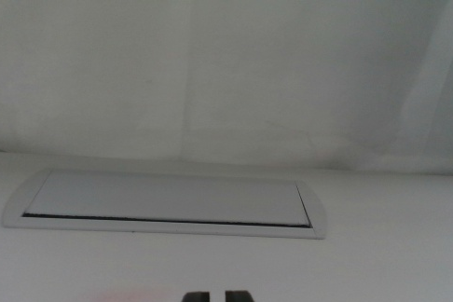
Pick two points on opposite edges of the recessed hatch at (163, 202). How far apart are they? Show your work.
Actual size ≈ 34.3 cm
Edge pixels: (11, 197), (322, 208)
Size in the image = √((322 - 11)² + (208 - 197)²) = 311 px
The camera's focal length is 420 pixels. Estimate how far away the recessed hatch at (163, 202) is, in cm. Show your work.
Distance from the camera = focal length · actual size / size in the image = 420 · 34.3 / 311 = 46.3 cm
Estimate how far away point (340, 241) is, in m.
0.433
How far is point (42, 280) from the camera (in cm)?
35.4
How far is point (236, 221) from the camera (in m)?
0.449
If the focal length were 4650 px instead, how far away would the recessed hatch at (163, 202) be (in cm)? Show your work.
Distance from the camera = focal length · actual size / size in the image = 4650 · 34.3 / 311 = 512.8 cm
